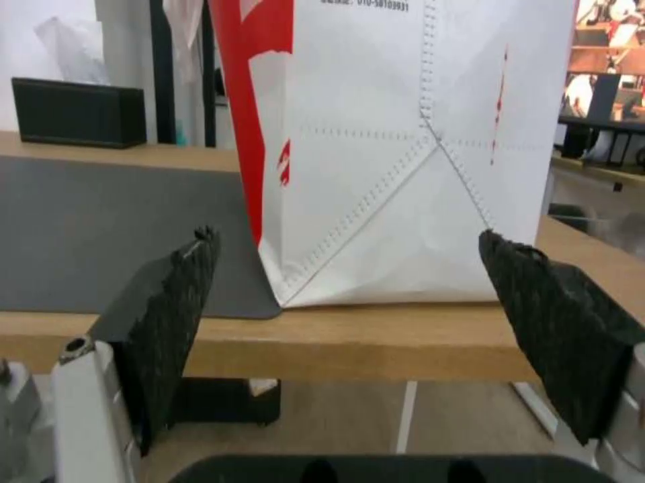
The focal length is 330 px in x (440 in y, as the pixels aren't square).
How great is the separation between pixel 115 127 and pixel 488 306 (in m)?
0.750

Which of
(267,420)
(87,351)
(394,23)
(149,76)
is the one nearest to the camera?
(87,351)

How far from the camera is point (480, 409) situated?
4.407ft

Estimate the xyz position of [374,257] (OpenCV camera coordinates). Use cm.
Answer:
(3.5, 0.8, 22.6)

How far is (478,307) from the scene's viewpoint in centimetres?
25.0

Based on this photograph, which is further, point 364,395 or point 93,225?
point 364,395

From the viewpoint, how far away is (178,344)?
0.095 meters

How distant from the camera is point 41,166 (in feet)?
1.709

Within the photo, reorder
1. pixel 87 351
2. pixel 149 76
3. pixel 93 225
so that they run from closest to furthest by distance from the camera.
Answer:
pixel 87 351
pixel 93 225
pixel 149 76

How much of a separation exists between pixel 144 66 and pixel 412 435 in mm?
1282

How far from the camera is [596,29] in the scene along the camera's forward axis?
105.2 cm

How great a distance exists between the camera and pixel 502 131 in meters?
0.224

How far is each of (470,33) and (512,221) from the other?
0.103 meters

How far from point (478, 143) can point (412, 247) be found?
0.070m

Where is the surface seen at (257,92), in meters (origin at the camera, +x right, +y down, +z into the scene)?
(-0.045, -0.077, 0.225)

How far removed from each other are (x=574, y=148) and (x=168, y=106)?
133.0 centimetres

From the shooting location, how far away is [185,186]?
1.616 ft

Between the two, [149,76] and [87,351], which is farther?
[149,76]

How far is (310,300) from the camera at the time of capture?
0.752ft

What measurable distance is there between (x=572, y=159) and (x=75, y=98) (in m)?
1.457

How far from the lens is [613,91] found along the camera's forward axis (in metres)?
1.012

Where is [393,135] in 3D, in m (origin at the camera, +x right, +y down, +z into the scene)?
(0.046, -0.053, 0.215)
